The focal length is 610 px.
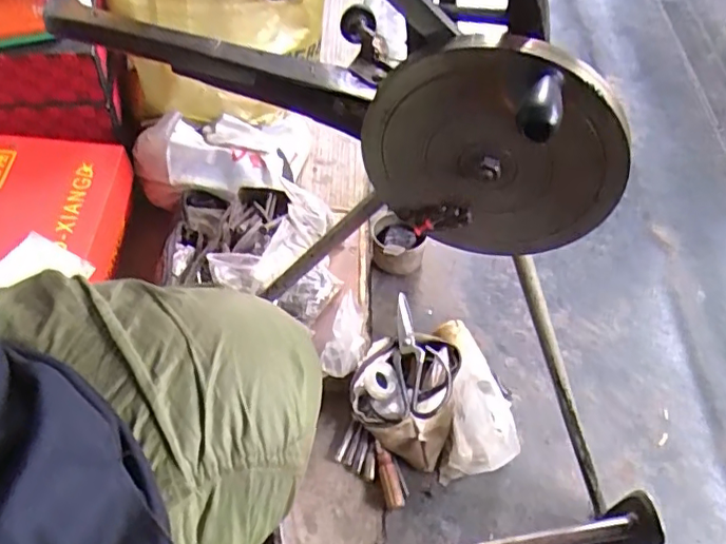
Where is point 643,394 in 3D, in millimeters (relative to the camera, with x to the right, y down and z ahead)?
(375, 164, 817)

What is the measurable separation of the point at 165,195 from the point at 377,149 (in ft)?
1.657

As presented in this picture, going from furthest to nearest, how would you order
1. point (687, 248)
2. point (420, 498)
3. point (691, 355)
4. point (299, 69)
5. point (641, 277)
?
point (687, 248)
point (641, 277)
point (691, 355)
point (420, 498)
point (299, 69)

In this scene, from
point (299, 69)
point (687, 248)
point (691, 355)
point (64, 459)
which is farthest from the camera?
point (687, 248)

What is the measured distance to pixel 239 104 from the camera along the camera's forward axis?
93.6 centimetres

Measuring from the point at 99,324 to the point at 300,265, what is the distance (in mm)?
249

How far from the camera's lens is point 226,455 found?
318 mm

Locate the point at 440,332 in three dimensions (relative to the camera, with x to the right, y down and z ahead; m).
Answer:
(0.101, 0.079, 0.794)

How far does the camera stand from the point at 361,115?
0.454 metres

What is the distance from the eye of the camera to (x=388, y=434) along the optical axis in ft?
2.323

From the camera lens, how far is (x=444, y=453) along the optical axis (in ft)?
2.471

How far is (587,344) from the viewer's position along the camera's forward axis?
85.7 cm

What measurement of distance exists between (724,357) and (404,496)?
1.645 feet

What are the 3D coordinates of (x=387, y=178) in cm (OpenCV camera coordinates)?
(1.8, -6.8, 44.2)

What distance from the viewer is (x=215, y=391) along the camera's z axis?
1.038ft

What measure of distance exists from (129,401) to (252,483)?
0.078m

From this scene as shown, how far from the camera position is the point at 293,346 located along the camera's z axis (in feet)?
1.141

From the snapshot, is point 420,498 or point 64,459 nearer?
point 64,459

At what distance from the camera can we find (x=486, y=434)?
67.7 cm

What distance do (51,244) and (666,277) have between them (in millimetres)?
870

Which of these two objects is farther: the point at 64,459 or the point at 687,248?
the point at 687,248

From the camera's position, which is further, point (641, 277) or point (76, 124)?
point (641, 277)

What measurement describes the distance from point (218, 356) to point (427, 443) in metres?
0.450
